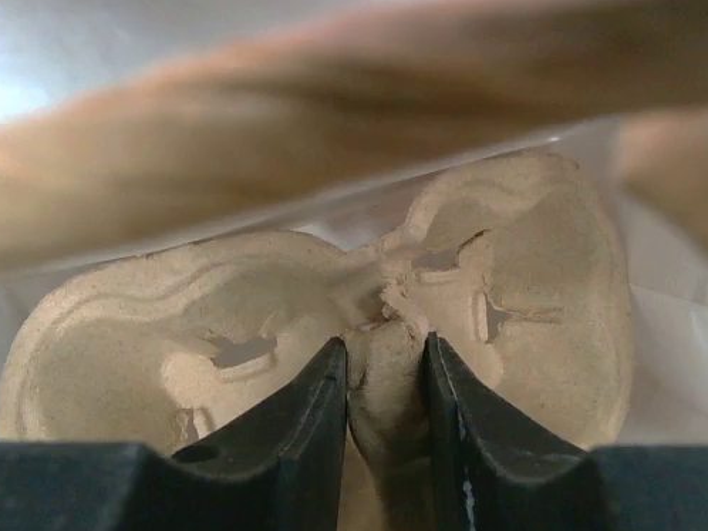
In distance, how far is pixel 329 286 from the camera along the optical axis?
135 mm

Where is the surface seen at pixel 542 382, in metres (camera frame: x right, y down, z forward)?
(0.056, 0.034, 0.160)

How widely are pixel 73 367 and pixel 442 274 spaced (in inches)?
3.93

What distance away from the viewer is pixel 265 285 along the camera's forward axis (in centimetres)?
13.8

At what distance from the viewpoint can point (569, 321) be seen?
6.36 inches

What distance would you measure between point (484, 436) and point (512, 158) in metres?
0.092

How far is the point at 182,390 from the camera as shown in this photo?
15.3cm

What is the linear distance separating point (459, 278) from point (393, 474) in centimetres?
5.8

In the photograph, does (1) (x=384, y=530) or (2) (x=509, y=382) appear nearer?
(1) (x=384, y=530)

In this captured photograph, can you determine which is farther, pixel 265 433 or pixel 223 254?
pixel 223 254

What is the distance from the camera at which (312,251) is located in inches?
5.23

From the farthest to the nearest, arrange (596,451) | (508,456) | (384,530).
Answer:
(384,530) > (508,456) > (596,451)

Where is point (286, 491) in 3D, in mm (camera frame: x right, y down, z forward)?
(-7, 25, 62)

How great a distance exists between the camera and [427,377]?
0.133m

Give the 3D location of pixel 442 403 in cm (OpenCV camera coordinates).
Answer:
(1.6, 2.5, 9.9)

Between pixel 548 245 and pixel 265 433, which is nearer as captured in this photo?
pixel 265 433

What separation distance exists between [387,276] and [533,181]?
53mm

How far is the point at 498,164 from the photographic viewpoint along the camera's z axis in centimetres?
14.9

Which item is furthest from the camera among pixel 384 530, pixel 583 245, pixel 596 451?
pixel 583 245

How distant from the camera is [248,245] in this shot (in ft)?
0.449

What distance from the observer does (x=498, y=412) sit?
0.300 feet

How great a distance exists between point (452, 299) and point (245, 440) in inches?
3.53

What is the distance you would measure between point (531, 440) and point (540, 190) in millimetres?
94
